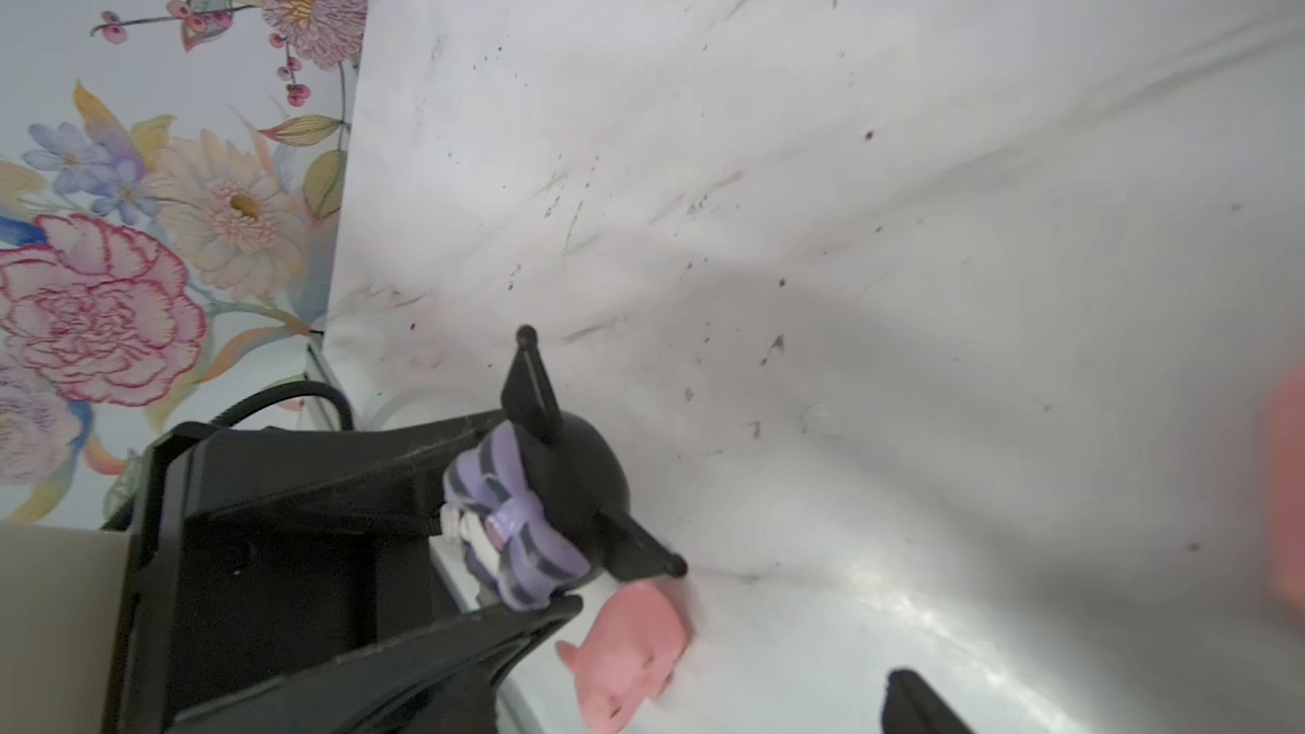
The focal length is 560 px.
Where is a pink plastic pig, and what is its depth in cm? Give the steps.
Pixel: (637, 639)
Edges: (577, 696), (676, 612)
Span in the image = sqrt((676 - 577)^2 + (696 - 612)^2) = 130 px
Actual span: about 4.0 cm
Depth = focal length * actual span / span in the image = 560 * 4.0 / 130 = 17.2 cm
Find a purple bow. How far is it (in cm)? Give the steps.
Pixel: (544, 562)
Edges: (473, 449), (552, 594)
Span in the image = sqrt((552 - 473)^2 + (594 - 449)^2) = 165 px
Actual span: about 3.0 cm
Depth = focal length * actual span / span in the image = 560 * 3.0 / 165 = 10.2 cm
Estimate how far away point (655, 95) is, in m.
0.208
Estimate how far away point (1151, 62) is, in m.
0.107
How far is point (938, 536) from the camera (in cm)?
13.2
